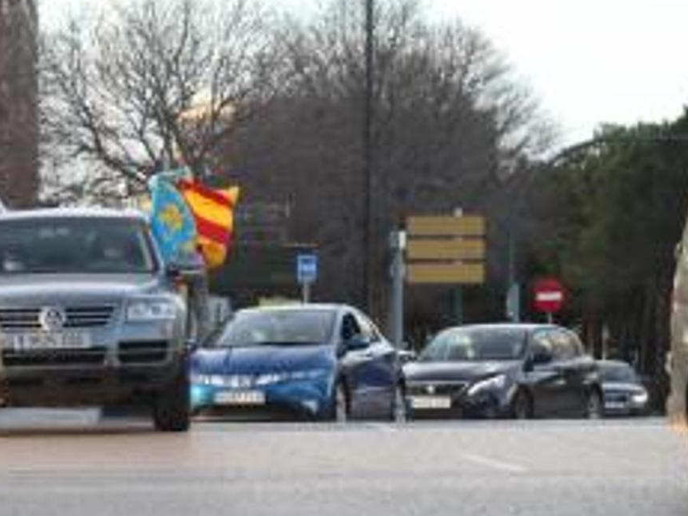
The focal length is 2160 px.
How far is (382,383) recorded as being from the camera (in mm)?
24872

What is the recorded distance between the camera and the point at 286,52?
221ft

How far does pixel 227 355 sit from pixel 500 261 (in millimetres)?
56825

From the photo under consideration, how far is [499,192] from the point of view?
74681 millimetres

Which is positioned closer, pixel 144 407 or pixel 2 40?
pixel 144 407

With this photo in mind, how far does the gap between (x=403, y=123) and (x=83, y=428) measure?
49.3 meters

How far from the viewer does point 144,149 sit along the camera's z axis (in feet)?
193

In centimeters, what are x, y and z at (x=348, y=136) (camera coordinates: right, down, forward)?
(15, -375, 6668)

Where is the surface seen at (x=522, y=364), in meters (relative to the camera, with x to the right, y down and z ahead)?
(2.23, 1.33, 27.05)

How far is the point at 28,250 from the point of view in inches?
739

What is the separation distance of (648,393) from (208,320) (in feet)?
39.5

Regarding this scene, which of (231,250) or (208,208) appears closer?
(208,208)

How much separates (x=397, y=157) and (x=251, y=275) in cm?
688

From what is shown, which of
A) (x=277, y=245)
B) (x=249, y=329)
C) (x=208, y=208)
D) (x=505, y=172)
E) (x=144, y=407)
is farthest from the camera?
(x=505, y=172)

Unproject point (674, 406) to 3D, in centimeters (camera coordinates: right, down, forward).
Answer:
(204, 92, 1339)

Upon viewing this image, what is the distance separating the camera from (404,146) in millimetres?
68825

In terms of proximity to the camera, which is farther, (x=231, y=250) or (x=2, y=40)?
(x=231, y=250)

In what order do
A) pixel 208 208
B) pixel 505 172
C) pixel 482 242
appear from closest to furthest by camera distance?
pixel 208 208 → pixel 482 242 → pixel 505 172

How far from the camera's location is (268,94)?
60.8 m

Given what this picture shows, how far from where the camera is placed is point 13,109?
177 feet

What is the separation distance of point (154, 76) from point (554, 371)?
32244 mm

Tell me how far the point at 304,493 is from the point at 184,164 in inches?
1754

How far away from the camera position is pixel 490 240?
75.6 m
